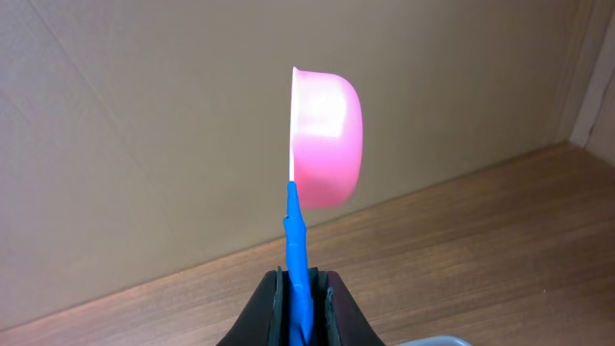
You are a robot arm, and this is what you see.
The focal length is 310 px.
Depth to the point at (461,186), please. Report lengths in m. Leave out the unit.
0.612
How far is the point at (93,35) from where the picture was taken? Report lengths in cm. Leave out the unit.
38.0
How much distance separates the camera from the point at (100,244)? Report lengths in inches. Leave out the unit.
22.4
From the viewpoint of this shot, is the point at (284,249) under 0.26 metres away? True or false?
False.
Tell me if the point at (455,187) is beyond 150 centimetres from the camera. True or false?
False.
